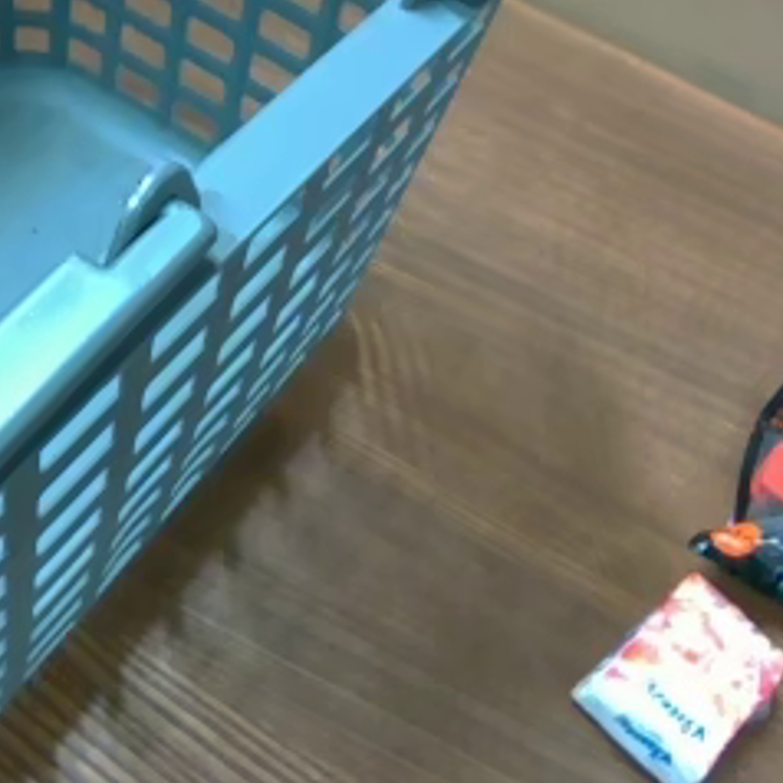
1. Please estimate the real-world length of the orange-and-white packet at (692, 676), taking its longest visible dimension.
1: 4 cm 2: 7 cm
2
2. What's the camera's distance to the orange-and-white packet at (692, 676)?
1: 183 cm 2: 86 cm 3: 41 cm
3
